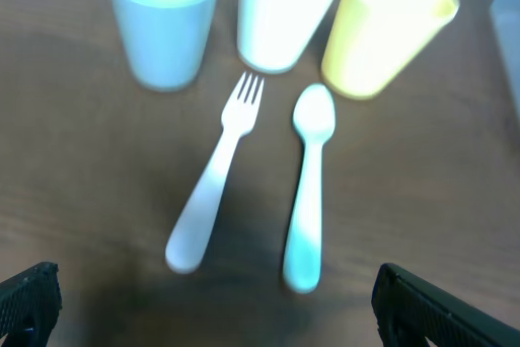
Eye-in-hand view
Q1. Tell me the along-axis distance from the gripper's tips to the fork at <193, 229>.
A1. 9.2 cm from the fingertips.

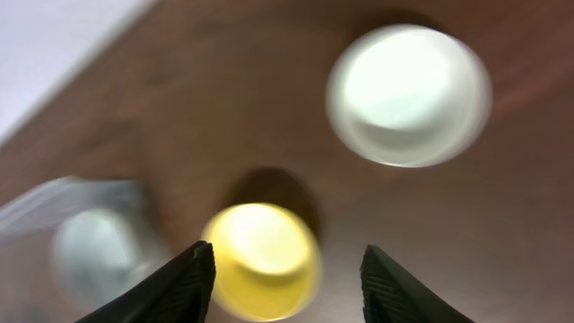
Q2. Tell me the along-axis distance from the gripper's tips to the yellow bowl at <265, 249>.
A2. 19.2 cm from the fingertips.

